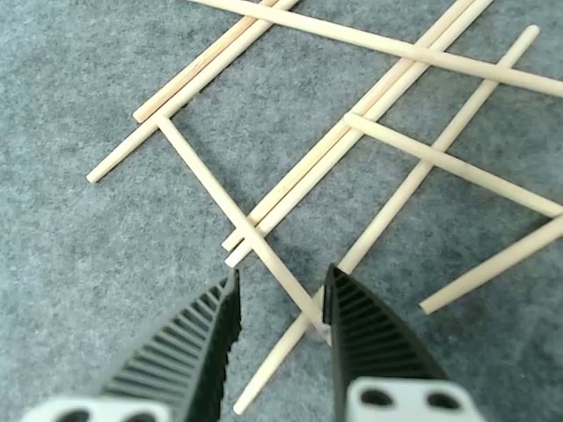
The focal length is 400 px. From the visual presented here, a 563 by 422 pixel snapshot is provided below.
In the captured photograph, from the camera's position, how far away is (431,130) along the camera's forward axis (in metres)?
0.166

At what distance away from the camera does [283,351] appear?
151 millimetres

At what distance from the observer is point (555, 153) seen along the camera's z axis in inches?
6.16

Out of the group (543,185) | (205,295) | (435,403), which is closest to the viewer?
(435,403)

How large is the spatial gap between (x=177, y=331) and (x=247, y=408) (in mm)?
71

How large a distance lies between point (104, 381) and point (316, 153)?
0.381 feet

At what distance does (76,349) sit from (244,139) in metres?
0.112

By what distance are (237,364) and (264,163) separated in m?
0.082

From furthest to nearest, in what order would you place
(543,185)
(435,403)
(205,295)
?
1. (543,185)
2. (205,295)
3. (435,403)

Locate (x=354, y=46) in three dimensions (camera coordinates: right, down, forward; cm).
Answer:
(3.4, -7.4, 17.8)

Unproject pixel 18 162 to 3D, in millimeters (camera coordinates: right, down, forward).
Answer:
(-123, -23, 187)

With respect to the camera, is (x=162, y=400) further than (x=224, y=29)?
No

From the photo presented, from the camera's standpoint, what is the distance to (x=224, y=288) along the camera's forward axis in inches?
4.49

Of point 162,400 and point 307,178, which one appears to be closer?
point 162,400

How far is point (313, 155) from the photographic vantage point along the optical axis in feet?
0.549

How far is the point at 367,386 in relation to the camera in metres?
0.073

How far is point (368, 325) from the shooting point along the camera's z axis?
100 mm

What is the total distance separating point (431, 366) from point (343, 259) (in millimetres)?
74

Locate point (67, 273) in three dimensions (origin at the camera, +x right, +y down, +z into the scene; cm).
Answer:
(-9.2, 2.7, 17.2)

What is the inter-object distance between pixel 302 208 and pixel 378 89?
2.39 inches

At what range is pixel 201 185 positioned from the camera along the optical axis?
172 millimetres

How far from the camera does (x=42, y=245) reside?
6.95 inches
